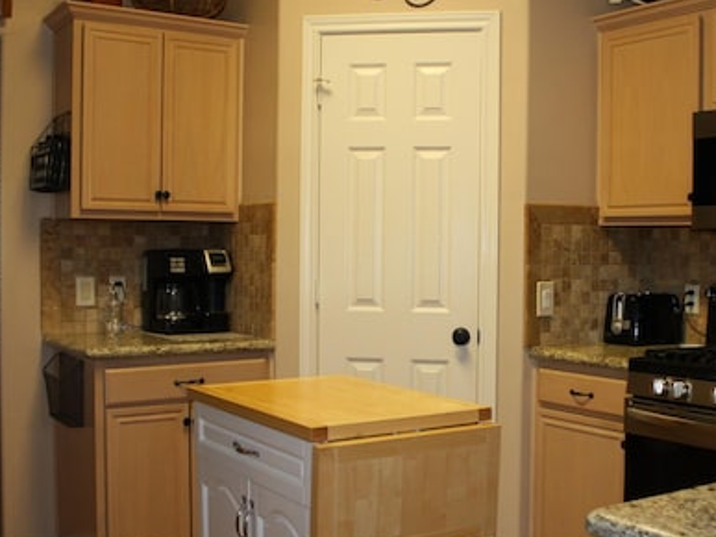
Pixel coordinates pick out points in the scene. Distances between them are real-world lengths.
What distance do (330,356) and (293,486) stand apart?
6.03 feet

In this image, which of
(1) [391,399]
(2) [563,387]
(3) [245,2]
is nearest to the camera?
(1) [391,399]

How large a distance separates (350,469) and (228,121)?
8.08 ft

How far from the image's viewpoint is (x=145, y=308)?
4285mm

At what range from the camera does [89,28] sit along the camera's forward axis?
3.90 m

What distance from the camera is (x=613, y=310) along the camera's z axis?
12.5 ft

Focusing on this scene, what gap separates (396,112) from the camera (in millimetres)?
3860

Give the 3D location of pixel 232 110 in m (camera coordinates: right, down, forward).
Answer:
(-0.53, -0.67, 4.18)

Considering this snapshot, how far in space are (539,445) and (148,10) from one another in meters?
2.33

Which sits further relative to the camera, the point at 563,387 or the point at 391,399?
the point at 563,387

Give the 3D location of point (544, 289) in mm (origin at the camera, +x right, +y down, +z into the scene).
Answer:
(726, 82, 3732)

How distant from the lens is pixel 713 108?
3355 mm

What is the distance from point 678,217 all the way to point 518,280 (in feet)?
2.10

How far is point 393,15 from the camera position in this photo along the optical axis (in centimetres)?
385

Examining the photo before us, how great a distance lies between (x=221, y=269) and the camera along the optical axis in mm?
4203

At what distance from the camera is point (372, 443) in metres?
2.03

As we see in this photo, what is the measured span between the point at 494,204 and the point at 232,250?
1236 mm

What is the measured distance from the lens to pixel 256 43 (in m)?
4.10

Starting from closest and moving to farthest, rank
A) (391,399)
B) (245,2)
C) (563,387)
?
1. (391,399)
2. (563,387)
3. (245,2)

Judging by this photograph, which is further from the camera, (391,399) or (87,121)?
(87,121)

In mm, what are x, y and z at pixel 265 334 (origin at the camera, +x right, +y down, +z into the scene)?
(-374, 268, 4010)

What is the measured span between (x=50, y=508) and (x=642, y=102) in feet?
9.53
